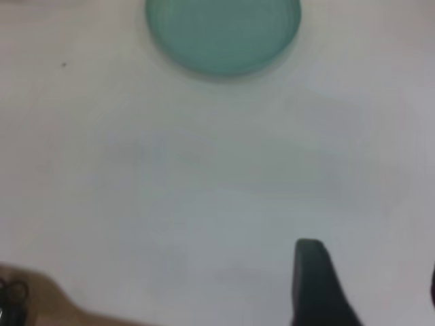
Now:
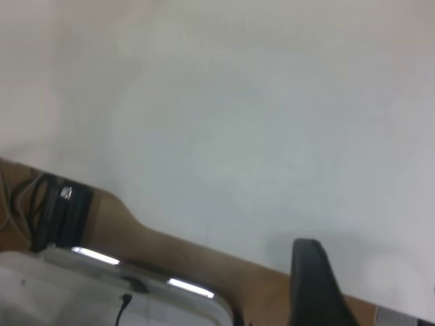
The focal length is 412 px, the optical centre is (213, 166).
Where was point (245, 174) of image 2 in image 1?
[194, 232]
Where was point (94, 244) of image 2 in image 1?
out of view
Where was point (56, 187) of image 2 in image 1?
out of view
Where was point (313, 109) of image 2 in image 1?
[256, 164]
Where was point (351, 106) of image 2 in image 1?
[292, 159]
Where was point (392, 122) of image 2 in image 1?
[332, 171]
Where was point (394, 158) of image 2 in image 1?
[340, 205]
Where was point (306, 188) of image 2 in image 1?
[258, 241]
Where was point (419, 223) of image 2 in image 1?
[375, 267]
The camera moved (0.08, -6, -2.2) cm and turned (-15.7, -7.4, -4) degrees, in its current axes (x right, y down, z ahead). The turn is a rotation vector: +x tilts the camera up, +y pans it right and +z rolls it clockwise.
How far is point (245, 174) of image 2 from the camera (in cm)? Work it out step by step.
In image 1: (194, 232)
Lens distortion: small
Without the rotation = (194, 232) rotated by (15.7, 7.4, 4) degrees = (247, 119)
Shift in y = 119 - 174 = -55 px
Pixels from centre = 119 - 166 = -47 px
Depth = (focal length * move down - pixels from centre * move ahead) / shift = (412 * (-6) - (-47) * (-2.2)) / (-55) = (-2472 - 103.4) / (-55) = -2575.4 / (-55) = 46.8 cm
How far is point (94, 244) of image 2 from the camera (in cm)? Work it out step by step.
In image 1: out of view, so can't triangulate
Depth ~ 133.0 cm
